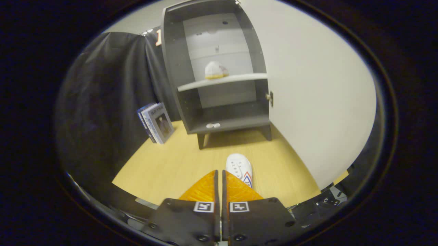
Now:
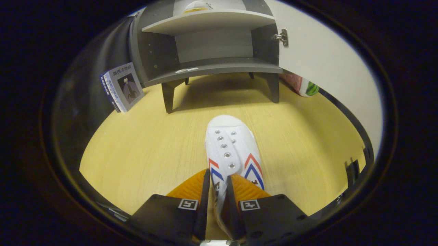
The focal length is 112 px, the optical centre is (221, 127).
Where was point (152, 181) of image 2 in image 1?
hidden
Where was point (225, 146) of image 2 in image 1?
[235, 169]
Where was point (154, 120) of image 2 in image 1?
[191, 153]
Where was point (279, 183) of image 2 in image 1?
[263, 188]
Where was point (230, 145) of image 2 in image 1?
[238, 168]
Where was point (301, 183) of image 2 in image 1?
[278, 189]
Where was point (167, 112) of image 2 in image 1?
[199, 149]
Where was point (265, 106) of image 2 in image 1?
[262, 144]
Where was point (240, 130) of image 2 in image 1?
[243, 161]
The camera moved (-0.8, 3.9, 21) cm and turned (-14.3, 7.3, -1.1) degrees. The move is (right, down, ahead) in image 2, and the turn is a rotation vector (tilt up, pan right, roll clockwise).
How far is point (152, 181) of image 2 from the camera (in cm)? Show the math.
In image 1: hidden, so can't triangulate
Depth by eye ~ 16.3 cm
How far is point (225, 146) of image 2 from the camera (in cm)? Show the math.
In image 1: (235, 169)
Lens distortion: too large to triangulate
Depth by eye ~ 16.6 cm
